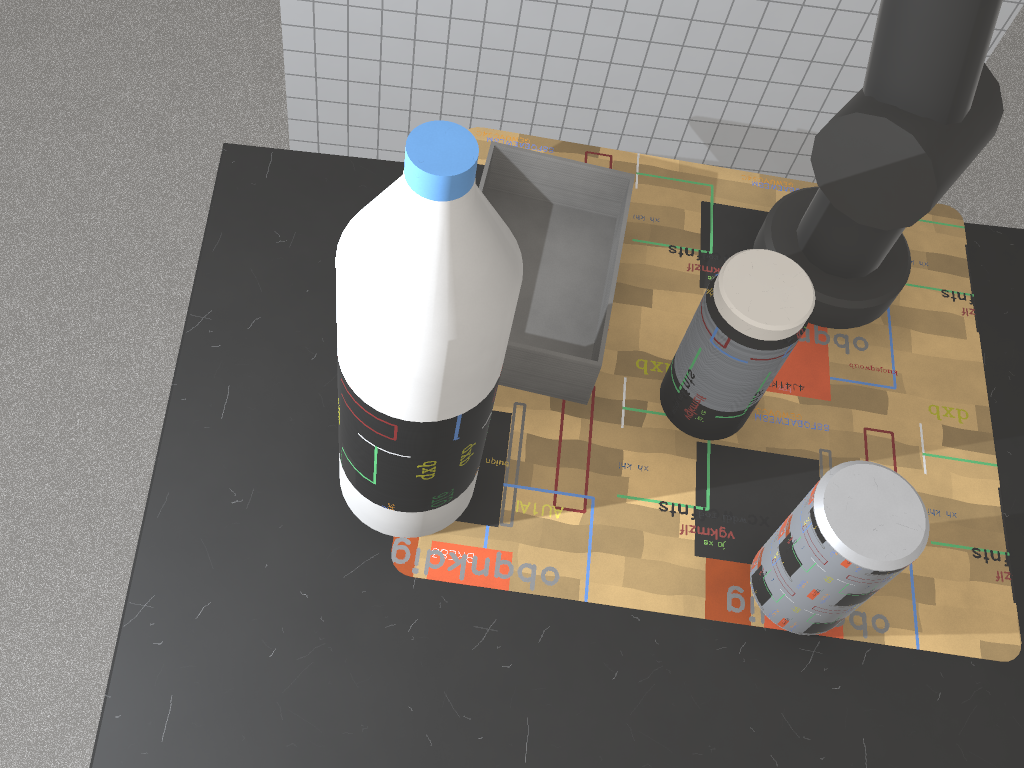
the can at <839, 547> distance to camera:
598mm
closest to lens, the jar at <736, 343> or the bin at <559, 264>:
the jar
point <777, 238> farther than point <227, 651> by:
165mm
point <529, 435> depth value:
745mm
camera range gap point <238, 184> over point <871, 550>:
223mm
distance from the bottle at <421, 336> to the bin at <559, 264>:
335mm
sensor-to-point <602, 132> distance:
1287mm
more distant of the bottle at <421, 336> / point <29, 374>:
point <29, 374>
